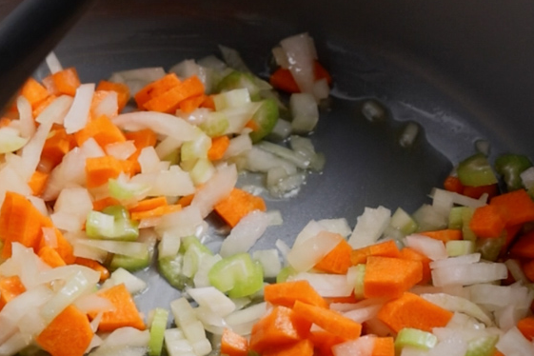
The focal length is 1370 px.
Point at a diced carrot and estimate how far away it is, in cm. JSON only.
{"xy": [413, 313], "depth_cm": 33.3}
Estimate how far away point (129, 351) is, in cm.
33.8
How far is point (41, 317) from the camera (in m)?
0.334
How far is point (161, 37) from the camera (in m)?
0.411
